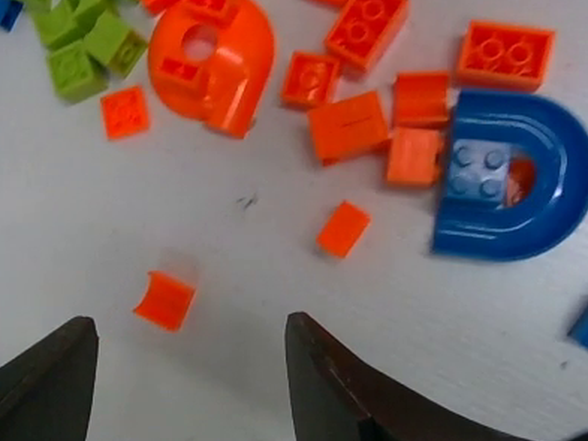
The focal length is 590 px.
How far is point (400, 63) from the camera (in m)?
0.19
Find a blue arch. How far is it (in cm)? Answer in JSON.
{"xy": [516, 172], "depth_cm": 16.9}
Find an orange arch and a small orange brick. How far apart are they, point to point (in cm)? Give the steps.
Orange arch: at (211, 60), depth ≈ 19.6 cm
Small orange brick: at (165, 299), depth ≈ 20.6 cm
Offset across the image ≈ 8.2 cm
Depth offset = 20.6 - 19.6 = 1.0 cm
Straight-line distance = sqrt(offset across the image^2 + depth offset^2) = sqrt(8.2^2 + 1.0^2) = 8.3 cm
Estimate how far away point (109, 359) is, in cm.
21.6
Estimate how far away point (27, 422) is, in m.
0.09
